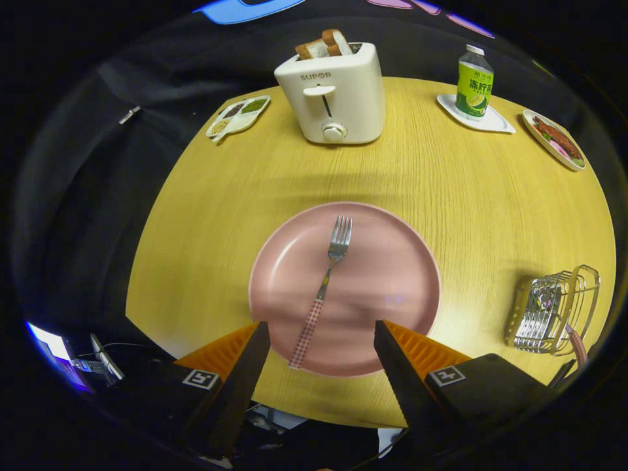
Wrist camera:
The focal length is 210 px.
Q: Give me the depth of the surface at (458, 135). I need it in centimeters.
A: Estimated at 25.6 centimeters.
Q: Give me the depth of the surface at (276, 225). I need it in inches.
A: It's roughly 10.9 inches from the lens.
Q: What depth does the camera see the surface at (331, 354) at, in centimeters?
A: Depth: 18.4 centimeters.
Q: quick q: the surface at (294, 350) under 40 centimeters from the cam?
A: Yep.
